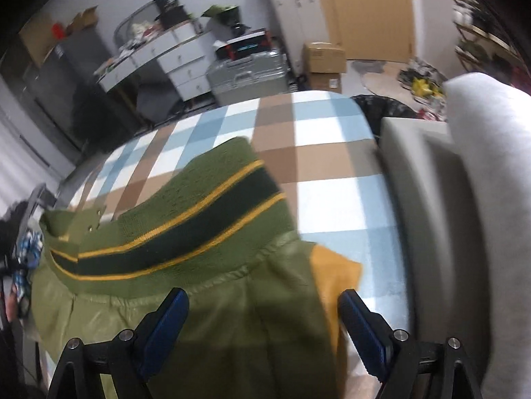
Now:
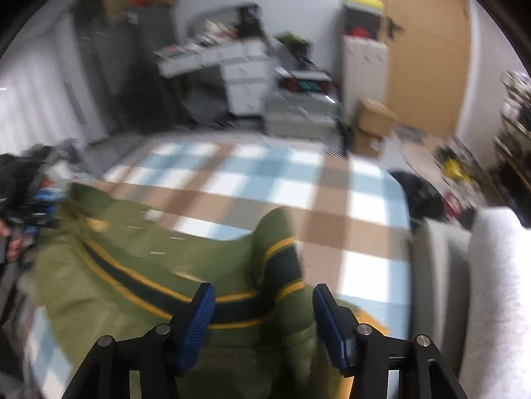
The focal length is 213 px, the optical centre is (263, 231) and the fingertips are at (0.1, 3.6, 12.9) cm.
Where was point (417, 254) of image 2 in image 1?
[389, 161]
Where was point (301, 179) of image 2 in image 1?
[242, 128]
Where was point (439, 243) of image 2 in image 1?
[411, 137]
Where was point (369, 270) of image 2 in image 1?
[334, 195]
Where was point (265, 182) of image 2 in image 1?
[206, 144]
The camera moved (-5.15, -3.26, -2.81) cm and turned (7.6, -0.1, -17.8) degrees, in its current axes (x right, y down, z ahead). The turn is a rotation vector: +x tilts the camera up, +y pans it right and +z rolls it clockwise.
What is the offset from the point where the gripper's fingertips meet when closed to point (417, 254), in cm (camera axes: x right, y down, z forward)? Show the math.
Same point in image 1: (389, 161)
Lens distortion: too large to triangulate
Depth by eye: about 20.6 cm
Right of the camera: about 18.6 cm
Down from the camera: about 2.8 cm
From the fingertips = (right, down, depth) - fingertips = (18.6, 2.8, 20.6) - (0.1, 3.6, 12.9) = (18.5, -0.8, 7.7) cm
Between the fingers? no
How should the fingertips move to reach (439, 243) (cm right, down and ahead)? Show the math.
Same point in image 1: (411, 137)
Lens distortion: too large to triangulate
Depth by eye: about 17.8 cm
Right of the camera: about 19.8 cm
Down from the camera: about 1.3 cm
From the fingertips = (right, down, depth) - fingertips = (19.8, 1.3, 17.8) - (0.1, 3.6, 12.9) = (19.7, -2.3, 4.9) cm
Between the fingers? no
